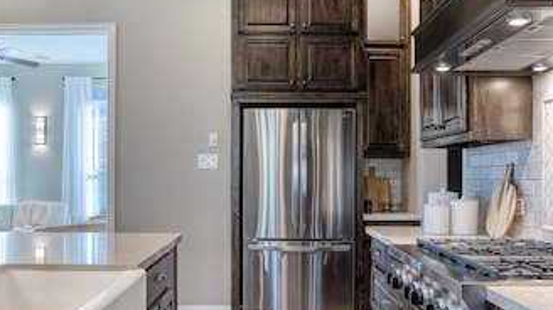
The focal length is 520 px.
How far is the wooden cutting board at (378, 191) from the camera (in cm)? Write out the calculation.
Edge pixels: (372, 165), (374, 212)
Physical span ≈ 41.3 cm
Span in the image = sqrt((374 - 372)^2 + (212 - 165)^2) = 47 px
Depth = focal length * physical span / span in the image = 520 * 41.3 / 47 = 456.9 cm
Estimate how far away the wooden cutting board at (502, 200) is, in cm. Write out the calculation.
Edge pixels: (515, 165), (491, 238)
Physical span ≈ 39.6 cm
Span in the image = sqrt((515 - 491)^2 + (238 - 165)^2) = 77 px
Depth = focal length * physical span / span in the image = 520 * 39.6 / 77 = 267.4 cm
